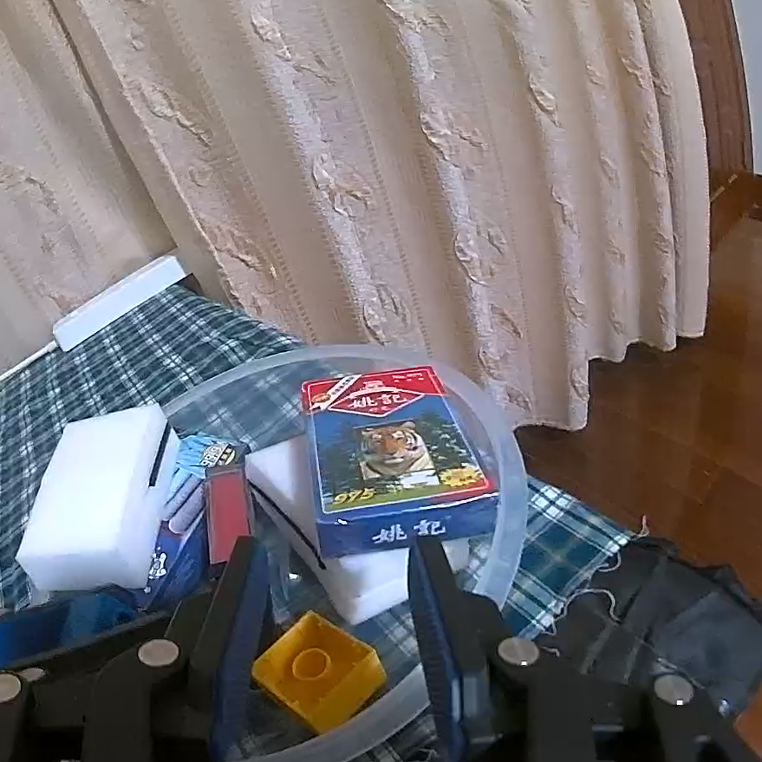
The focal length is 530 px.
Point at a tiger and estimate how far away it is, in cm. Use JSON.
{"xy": [391, 451], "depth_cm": 18.5}
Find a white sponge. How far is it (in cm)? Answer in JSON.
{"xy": [97, 510], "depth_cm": 20.4}
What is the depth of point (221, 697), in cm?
7.4
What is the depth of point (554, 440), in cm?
116.7
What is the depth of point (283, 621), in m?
0.203
